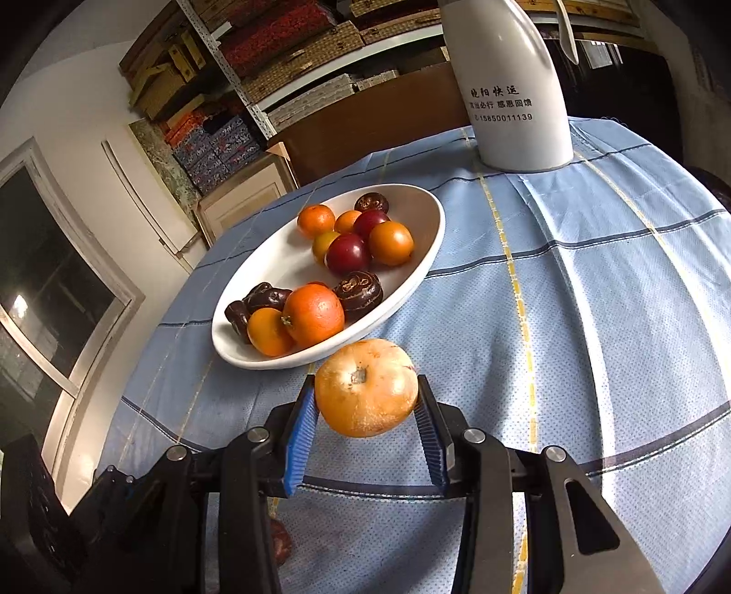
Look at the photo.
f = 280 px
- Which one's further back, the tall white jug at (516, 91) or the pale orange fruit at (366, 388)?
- the tall white jug
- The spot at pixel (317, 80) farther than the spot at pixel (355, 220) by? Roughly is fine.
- ~61 cm
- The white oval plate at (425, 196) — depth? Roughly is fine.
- ~26 cm
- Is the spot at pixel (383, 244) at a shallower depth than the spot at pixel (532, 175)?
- yes
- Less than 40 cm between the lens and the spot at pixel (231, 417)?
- yes
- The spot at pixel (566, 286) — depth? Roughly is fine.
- ~16 cm
